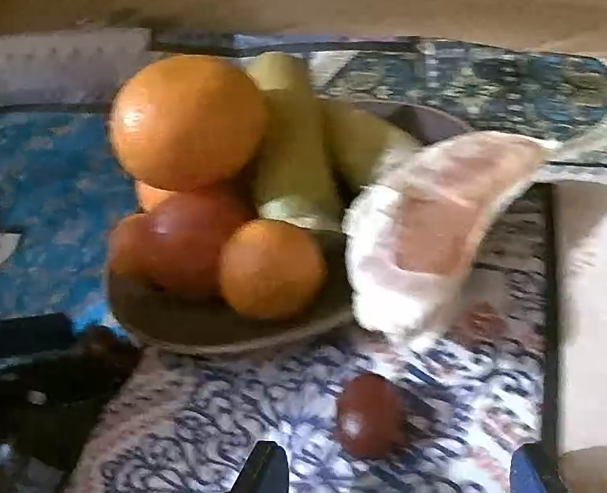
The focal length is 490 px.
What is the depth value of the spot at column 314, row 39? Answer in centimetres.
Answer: 33.4 centimetres.
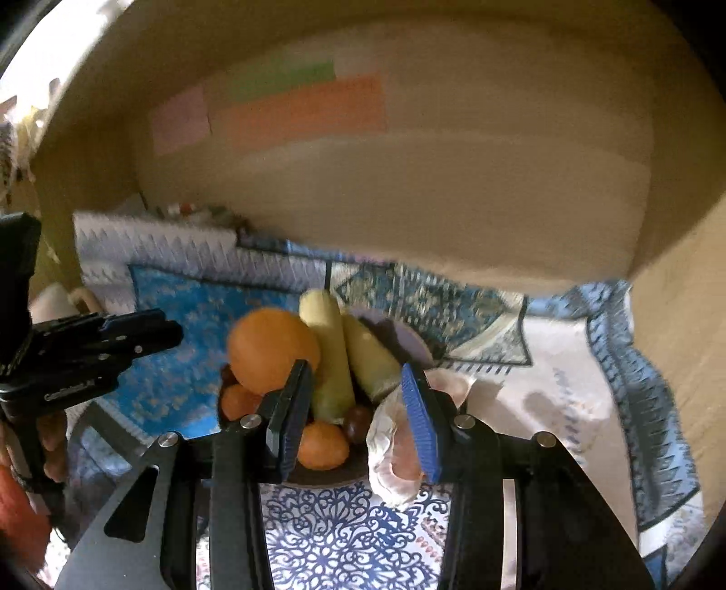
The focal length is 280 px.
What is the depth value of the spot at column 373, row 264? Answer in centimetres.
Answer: 33.1 centimetres.
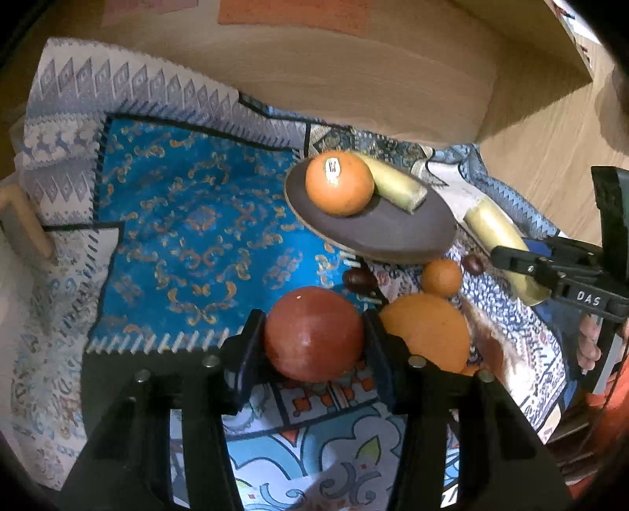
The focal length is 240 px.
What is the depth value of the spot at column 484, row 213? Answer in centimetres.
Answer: 16.2 centimetres.
